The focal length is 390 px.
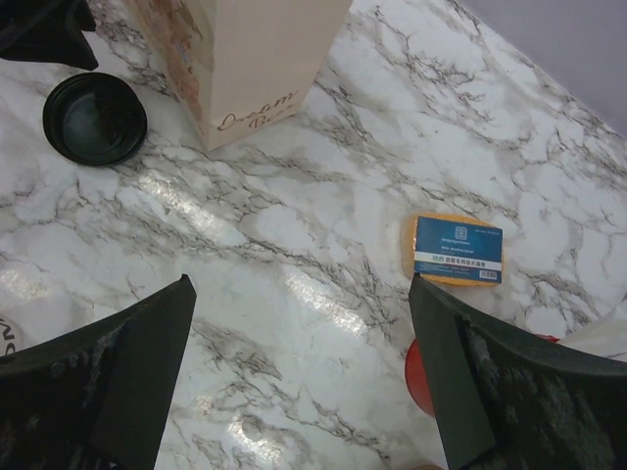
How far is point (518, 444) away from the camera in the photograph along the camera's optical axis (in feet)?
0.236

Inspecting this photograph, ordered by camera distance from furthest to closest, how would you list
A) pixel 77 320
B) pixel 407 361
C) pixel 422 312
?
pixel 407 361 → pixel 77 320 → pixel 422 312

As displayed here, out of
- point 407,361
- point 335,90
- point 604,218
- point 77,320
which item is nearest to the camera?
point 77,320

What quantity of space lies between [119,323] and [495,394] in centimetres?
9.0

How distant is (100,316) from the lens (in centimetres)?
37.4

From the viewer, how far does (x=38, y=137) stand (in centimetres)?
38.5

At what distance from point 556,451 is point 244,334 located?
0.356 metres

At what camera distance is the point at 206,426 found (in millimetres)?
377

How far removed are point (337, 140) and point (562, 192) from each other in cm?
29.3

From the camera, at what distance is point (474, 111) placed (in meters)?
0.472

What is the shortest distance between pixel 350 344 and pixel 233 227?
0.175 meters

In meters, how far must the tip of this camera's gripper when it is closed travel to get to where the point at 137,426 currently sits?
0.070

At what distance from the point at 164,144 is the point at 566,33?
0.480m

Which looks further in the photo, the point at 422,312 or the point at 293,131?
the point at 293,131

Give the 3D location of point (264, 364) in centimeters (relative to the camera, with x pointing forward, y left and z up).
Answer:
(39.3, 5.3, -13.1)

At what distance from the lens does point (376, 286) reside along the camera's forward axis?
0.423 meters

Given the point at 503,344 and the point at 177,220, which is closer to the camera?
the point at 503,344

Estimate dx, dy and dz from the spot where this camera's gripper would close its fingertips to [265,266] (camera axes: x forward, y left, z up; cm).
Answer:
(25.7, 4.7, -1.2)

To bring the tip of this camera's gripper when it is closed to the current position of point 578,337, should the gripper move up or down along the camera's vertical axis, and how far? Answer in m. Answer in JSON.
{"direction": "down", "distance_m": 0.048}

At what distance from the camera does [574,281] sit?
1.524 feet

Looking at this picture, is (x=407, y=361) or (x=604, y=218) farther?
(x=604, y=218)

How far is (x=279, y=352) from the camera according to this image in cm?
39.8

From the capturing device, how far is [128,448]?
0.097 meters

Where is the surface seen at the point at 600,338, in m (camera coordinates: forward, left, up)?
(0.243, -0.181, -0.065)

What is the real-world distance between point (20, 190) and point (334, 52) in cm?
36.6

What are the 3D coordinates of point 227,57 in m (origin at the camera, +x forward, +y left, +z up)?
(0.265, 0.061, 0.125)

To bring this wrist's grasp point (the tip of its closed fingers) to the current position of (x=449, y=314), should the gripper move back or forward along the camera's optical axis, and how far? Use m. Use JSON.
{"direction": "back", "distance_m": 0.044}
